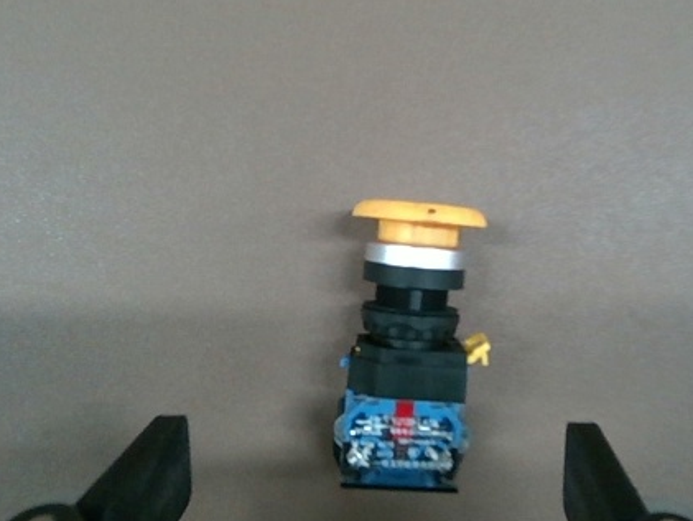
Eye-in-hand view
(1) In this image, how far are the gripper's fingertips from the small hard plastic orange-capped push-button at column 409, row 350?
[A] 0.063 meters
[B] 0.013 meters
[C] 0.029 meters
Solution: [C] 0.029 meters
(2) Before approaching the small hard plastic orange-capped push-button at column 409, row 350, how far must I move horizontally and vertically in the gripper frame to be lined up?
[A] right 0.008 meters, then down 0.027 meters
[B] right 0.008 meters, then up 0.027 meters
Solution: [B] right 0.008 meters, then up 0.027 meters
